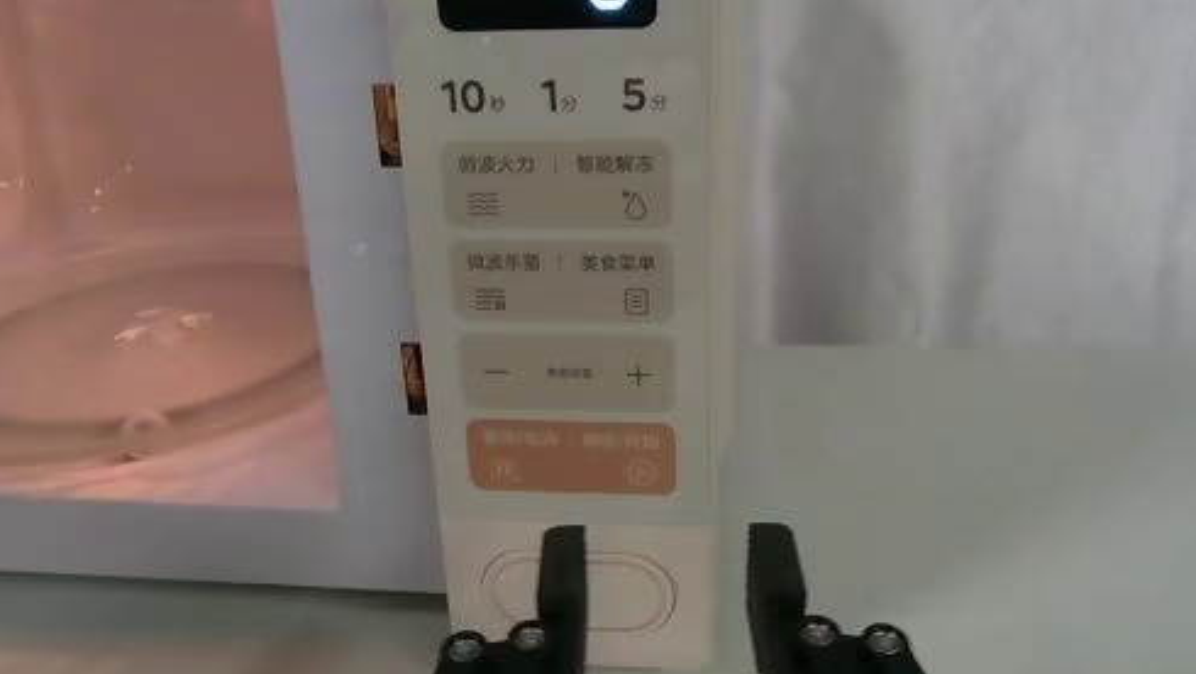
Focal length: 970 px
Prompt: How long is the button @ x=533, y=372 please?
A) 6 cm
B) 59 cm
C) 27 cm
D) 13 cm
Response: A

